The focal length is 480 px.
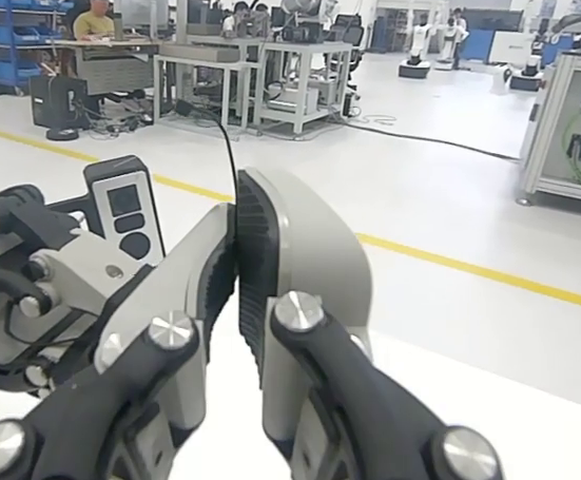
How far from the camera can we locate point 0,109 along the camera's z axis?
3.966m

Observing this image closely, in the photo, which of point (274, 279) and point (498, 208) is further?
point (498, 208)

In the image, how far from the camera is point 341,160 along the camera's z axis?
3.633 m

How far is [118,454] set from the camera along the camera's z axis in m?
0.072

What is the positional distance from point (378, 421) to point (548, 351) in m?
1.977

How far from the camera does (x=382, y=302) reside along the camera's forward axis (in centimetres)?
197.9

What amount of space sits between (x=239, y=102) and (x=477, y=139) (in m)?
2.163

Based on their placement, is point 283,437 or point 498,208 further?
point 498,208

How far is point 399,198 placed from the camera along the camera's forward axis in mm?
3042

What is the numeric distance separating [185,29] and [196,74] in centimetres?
41.1

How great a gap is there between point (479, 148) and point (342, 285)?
445.2cm

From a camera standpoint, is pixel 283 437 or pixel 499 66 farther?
pixel 499 66

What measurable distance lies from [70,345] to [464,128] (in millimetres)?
5033

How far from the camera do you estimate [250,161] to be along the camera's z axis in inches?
133.69

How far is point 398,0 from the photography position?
20.303 ft

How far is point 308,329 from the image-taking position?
8.9 cm

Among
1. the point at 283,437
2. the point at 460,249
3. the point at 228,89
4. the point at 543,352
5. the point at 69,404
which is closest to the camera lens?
the point at 69,404

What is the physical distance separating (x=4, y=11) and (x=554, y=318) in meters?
4.884

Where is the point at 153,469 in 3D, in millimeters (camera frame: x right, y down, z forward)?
(-25, 40, 83)

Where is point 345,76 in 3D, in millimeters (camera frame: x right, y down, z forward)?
(481, -1554, 4393)

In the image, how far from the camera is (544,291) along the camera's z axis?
2195mm

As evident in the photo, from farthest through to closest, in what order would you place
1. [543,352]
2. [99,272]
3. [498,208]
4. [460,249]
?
[498,208]
[460,249]
[543,352]
[99,272]

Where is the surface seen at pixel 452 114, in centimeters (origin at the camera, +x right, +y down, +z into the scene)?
(170.2, -138.0, 520.7)
